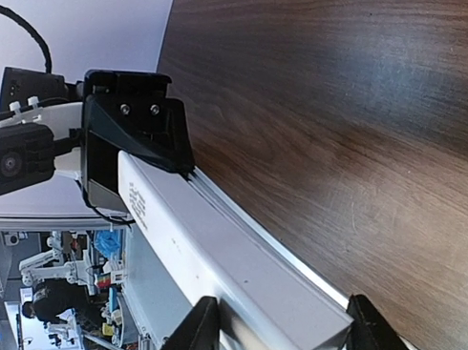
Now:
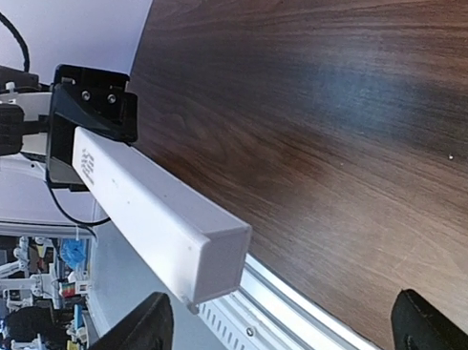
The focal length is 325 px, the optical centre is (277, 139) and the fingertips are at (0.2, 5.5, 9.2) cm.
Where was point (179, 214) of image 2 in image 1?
[273, 320]
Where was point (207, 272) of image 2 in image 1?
out of view
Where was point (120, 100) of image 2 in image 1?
[165, 111]
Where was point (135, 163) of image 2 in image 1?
[199, 213]
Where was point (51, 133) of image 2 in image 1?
[86, 150]
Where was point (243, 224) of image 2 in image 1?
[343, 318]
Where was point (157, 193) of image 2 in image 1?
[235, 277]
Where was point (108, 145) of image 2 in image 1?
[161, 180]
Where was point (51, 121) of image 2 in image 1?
[85, 137]
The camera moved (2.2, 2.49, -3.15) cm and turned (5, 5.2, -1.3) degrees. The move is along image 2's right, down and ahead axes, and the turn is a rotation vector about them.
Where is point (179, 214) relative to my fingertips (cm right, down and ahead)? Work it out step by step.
In image 1: (273, 320)
Lens distortion: significant, but it mostly cancels in the depth
With the camera's turn undone = (273, 320) rotated by (-5, -5.2, 1.3) degrees = (238, 360)
Parallax in y = 360 - 214 = 146 px
Pixels from centre = 360 - 139 = 221 px
Depth = (focal length × move down - pixels from centre × move ahead) / parallax = (325 × 2.49 - 221 × (-3.15)) / 146 = (809.25 - (-696.15)) / 146 = 1505.4 / 146 = 10.3 cm
Right of the camera ≈ -3.3 cm
Down from the camera ≈ 2.5 cm
Offset = (right, down, depth) - fingertips = (-3.3, 2.5, 10.3) - (0.2, 5.5, 9.2) = (-3.5, -3.0, 1.1) cm
Between the fingers? no
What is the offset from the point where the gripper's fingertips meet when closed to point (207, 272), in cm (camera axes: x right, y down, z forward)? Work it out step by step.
In image 1: out of view, so can't triangulate
Depth by eye ≈ 9.2 cm
Right of the camera ≈ -2.1 cm
Down from the camera ≈ 4.1 cm
Offset = (right, down, depth) - fingertips = (-2.1, 4.1, 9.2) - (0.2, 5.5, 9.2) = (-2.3, -1.4, 0.0) cm
Between the fingers? maybe
